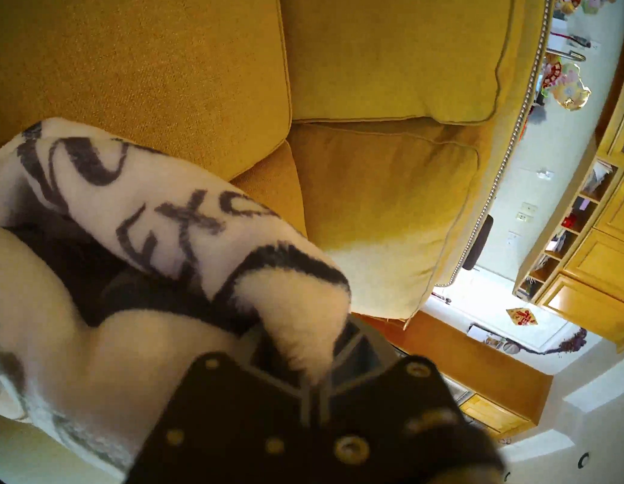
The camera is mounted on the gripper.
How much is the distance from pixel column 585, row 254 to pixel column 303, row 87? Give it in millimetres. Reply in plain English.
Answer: distance from pixel column 585, row 254 to pixel column 303, row 87 is roughly 2201 millimetres
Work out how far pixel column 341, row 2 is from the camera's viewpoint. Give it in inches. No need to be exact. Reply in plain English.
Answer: Along the camera's viewing axis, pixel column 341, row 2 is 12 inches out.
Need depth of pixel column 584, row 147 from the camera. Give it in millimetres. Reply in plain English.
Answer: Seen from the camera, pixel column 584, row 147 lies at a depth of 1504 millimetres.
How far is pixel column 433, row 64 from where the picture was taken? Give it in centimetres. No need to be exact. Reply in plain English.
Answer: The distance from the camera to pixel column 433, row 64 is 35 centimetres.
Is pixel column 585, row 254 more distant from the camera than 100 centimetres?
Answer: Yes.
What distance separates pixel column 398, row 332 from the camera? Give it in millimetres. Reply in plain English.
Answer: The range from the camera to pixel column 398, row 332 is 3606 millimetres.
